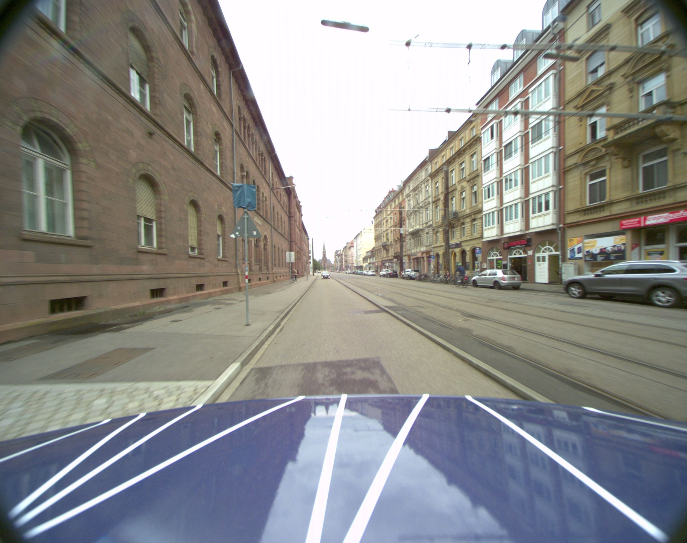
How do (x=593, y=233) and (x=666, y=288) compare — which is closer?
(x=666, y=288)

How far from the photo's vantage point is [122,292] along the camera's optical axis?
7.47 m

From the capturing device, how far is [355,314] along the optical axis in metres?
9.22

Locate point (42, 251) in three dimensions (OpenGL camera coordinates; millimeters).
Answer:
(-6842, 511, -5450)

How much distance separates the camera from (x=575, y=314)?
778 cm

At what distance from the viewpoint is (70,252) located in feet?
19.8

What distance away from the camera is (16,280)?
4.98 meters

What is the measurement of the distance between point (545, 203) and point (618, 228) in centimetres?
489

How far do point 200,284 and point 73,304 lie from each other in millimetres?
5950

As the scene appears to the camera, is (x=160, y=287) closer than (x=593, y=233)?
Yes

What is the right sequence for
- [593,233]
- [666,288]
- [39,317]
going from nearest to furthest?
1. [39,317]
2. [666,288]
3. [593,233]

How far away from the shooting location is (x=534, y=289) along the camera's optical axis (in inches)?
665

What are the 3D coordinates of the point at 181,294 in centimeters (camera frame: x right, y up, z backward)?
(-714, -87, -1053)

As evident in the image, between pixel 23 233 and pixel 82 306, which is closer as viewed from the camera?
pixel 23 233

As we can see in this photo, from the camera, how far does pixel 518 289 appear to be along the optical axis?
16984mm

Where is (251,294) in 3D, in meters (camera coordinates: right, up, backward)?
(-6.29, -1.37, -16.20)

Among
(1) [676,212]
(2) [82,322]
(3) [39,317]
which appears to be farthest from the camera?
(1) [676,212]

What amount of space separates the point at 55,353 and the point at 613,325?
12568 mm

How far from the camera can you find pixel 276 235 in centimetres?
3331

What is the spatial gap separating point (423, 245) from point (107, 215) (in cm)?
3947

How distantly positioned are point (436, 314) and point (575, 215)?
51.3 feet

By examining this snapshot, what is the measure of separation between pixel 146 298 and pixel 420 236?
4001 cm

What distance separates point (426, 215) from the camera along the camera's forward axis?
39780 mm
